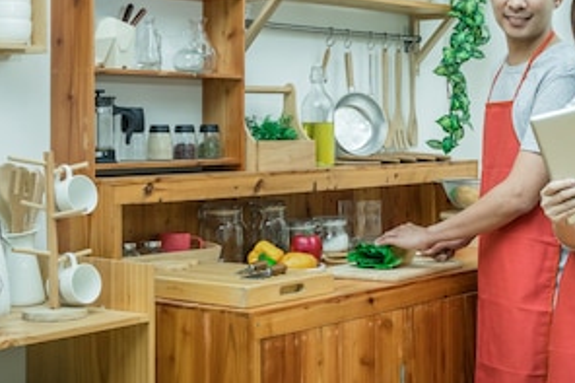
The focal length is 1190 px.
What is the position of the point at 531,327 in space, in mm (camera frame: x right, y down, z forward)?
(560, 312, 2736)

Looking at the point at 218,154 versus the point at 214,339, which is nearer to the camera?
the point at 214,339

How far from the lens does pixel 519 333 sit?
276cm

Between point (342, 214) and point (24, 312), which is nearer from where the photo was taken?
point (24, 312)

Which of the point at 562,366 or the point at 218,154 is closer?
the point at 562,366

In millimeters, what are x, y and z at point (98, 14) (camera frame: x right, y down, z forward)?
(-481, -449, 3033)

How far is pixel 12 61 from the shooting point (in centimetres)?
285

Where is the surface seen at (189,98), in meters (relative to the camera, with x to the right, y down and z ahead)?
(-0.27, -0.26, 3.28)

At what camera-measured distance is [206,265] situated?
9.61 ft

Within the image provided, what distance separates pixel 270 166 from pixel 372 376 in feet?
2.12

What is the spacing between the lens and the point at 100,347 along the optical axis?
2.74m

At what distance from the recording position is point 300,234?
3364 millimetres

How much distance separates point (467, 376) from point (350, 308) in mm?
558

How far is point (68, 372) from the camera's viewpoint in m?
2.83

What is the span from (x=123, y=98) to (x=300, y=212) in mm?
727

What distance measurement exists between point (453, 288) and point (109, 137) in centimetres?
99

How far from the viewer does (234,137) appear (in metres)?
3.17

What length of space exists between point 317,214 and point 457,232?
2.88 feet

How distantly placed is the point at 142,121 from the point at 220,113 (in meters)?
0.27

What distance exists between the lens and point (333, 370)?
2777 millimetres

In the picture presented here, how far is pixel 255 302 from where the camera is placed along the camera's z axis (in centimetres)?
262
